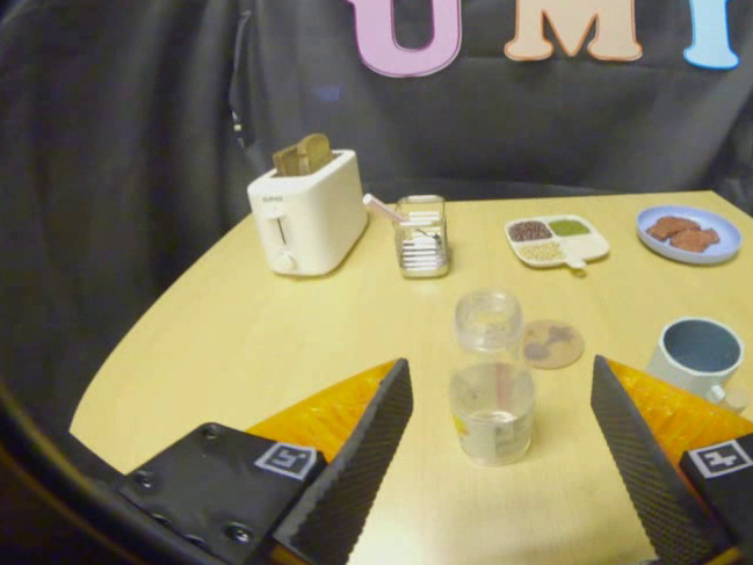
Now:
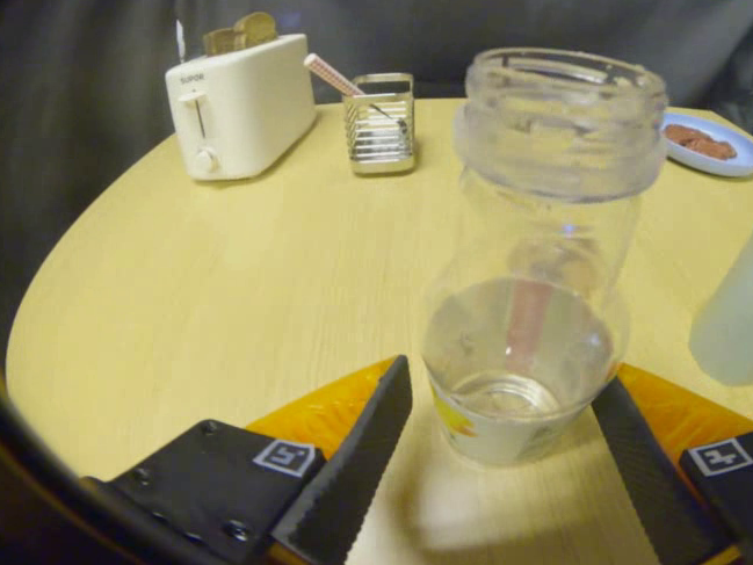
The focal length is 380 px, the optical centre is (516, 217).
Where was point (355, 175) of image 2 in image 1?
[404, 278]
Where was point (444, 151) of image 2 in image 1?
[471, 256]
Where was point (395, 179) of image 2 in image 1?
[434, 281]
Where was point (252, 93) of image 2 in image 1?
[321, 211]
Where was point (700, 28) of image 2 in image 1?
[698, 110]
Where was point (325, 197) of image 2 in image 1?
[381, 294]
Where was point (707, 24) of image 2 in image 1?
[704, 105]
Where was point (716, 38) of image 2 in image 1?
[714, 118]
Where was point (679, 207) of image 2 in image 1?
[656, 300]
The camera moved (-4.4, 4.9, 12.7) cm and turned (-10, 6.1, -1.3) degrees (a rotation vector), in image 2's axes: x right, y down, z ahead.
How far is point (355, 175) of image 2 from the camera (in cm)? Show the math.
Match in image 1: (404, 278)
Lens distortion: too large to triangulate
Depth ≈ 35.9 cm
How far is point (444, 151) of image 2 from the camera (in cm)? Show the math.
Match in image 1: (471, 256)
Lens distortion: too large to triangulate
Depth ≈ 41.5 cm
